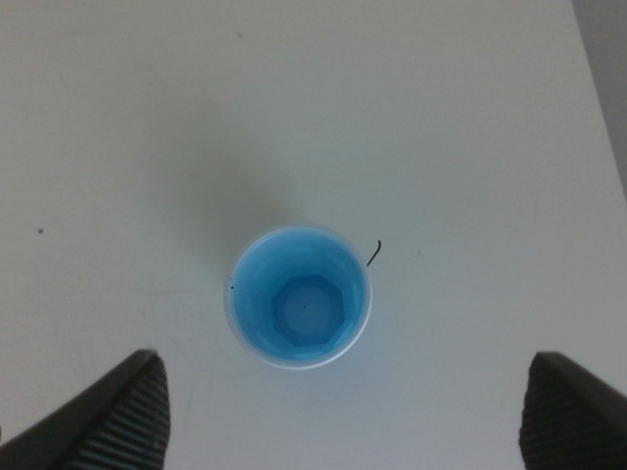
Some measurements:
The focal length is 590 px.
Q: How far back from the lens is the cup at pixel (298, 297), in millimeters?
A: 367 mm.
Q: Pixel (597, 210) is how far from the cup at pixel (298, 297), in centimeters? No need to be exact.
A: They're about 19 cm apart.
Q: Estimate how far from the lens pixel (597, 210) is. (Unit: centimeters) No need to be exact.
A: About 37 cm from the camera.
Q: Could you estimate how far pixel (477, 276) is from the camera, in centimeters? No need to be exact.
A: 37 cm, roughly.
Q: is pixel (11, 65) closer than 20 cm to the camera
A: no
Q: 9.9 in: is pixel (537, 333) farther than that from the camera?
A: yes
